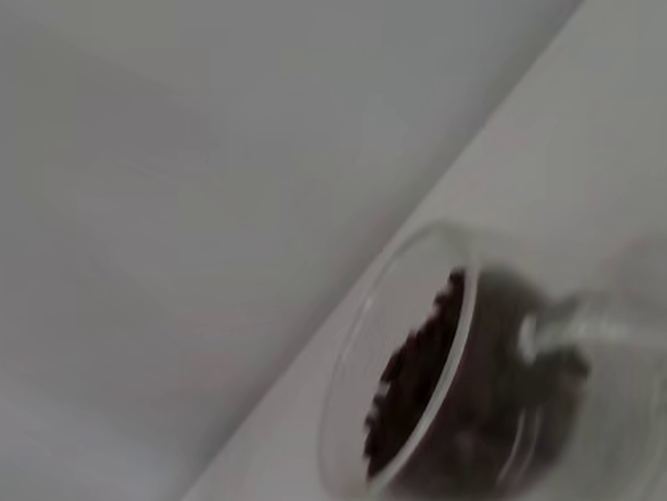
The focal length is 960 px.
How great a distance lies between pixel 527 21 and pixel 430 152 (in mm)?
92

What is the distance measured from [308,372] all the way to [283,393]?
0.126 ft

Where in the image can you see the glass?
(513, 420)

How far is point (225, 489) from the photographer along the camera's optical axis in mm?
636

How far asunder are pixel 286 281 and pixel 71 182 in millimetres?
138

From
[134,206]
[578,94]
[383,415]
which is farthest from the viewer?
[134,206]

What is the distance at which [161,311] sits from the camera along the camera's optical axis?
61.4 cm

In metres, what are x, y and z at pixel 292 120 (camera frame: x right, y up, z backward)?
(-0.022, 0.071, -0.524)

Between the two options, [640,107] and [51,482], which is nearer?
[640,107]

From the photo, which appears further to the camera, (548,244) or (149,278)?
(149,278)

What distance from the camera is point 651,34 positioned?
369mm

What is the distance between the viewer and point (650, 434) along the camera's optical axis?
0.857ft

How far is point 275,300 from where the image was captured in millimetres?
607

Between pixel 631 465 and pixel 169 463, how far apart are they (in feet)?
1.607

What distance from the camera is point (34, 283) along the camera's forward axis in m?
0.599

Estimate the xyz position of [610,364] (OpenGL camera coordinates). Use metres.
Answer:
(0.073, -0.030, -0.252)

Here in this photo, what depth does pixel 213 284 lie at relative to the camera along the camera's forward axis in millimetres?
599

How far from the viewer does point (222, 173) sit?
1.791 feet
